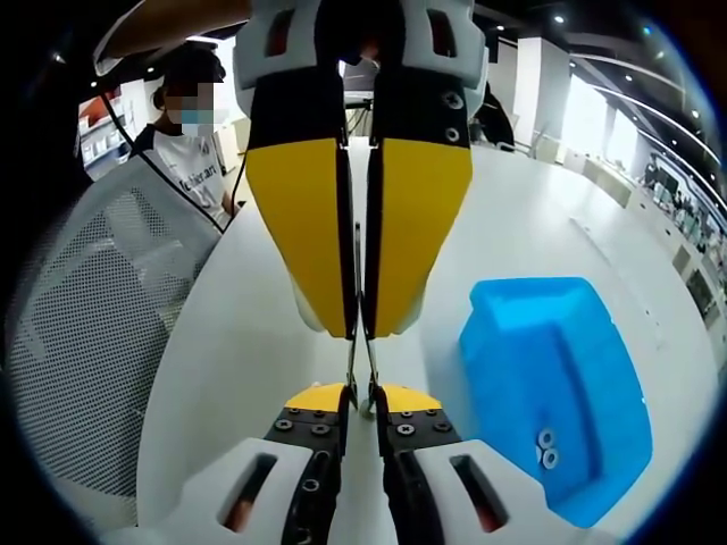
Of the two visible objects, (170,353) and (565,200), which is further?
(565,200)

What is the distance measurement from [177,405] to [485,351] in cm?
21.2

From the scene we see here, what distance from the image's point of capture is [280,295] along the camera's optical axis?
0.645ft

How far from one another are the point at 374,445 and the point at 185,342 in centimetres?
16.8

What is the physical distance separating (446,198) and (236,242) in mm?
269

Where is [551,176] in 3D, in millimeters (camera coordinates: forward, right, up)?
(515, 559, 305)

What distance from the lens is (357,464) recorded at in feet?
0.345

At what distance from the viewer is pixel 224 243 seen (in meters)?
0.254

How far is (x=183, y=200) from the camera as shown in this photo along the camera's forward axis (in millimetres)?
212

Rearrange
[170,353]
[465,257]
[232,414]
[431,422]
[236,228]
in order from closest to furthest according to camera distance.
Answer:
[431,422] < [232,414] < [170,353] < [465,257] < [236,228]

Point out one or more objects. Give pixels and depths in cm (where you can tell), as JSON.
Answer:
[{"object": "blue container", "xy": [568, 353]}, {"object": "person", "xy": [187, 149], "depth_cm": 51.7}]

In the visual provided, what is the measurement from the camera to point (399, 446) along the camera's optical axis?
6.0 cm

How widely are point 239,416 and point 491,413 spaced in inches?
6.04

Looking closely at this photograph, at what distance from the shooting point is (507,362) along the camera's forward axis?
9.6 centimetres

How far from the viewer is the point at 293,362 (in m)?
0.153

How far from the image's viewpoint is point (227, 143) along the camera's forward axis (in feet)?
8.589

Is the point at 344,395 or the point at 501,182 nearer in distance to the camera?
the point at 344,395

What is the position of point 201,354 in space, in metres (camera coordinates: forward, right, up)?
(0.151, -0.130, -0.061)
